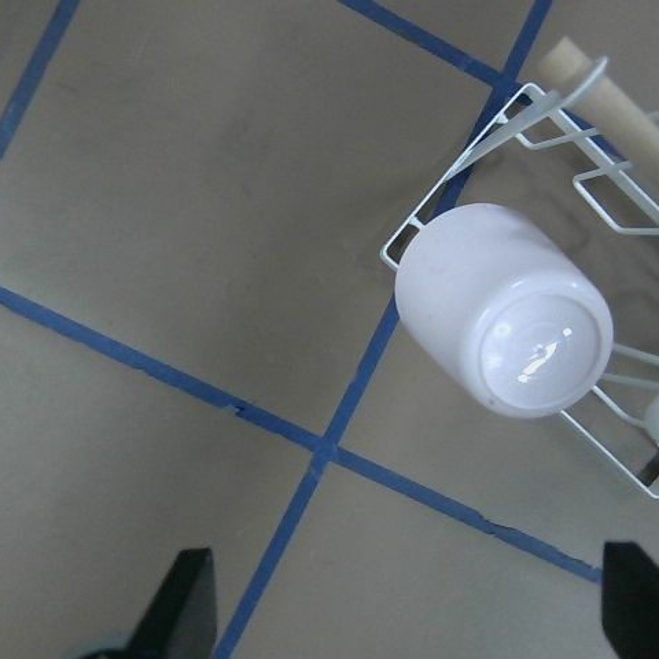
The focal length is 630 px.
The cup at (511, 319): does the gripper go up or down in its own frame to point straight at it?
Up
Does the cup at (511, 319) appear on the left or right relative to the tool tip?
Right!
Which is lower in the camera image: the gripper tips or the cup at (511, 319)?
The gripper tips
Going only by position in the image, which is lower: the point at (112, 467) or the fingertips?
The fingertips
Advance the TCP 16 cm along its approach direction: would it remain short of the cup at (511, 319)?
nope
